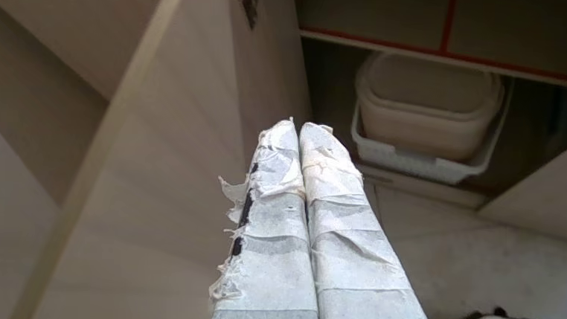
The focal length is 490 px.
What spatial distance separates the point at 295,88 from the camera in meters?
0.803

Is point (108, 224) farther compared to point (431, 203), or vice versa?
point (431, 203)

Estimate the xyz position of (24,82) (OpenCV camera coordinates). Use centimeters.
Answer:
(-48.1, -14.2, 86.7)

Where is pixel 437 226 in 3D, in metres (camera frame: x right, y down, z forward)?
(0.359, 0.159, 1.152)

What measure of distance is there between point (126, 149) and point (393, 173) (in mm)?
797

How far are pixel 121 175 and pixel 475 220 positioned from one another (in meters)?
0.984

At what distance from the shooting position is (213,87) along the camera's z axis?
47.0cm

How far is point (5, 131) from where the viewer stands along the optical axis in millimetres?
857

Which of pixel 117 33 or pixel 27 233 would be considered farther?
pixel 27 233

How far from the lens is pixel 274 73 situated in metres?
0.654

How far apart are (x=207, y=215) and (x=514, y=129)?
0.730 meters

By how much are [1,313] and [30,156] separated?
32.3 centimetres

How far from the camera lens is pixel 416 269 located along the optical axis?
1.126m

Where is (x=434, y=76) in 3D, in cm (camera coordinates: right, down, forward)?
(25.6, -14.1, 84.4)

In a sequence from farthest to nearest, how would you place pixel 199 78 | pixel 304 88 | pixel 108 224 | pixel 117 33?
1. pixel 304 88
2. pixel 117 33
3. pixel 199 78
4. pixel 108 224

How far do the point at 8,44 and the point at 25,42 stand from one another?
0.041m

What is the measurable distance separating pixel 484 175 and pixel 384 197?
0.238m

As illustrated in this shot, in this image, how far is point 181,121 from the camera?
42.4 centimetres

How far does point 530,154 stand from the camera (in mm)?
994

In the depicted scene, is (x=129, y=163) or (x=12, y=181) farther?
(x=12, y=181)

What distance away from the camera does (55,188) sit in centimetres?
102.9

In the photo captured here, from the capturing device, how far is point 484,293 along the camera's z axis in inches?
43.19

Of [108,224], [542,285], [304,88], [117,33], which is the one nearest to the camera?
[108,224]
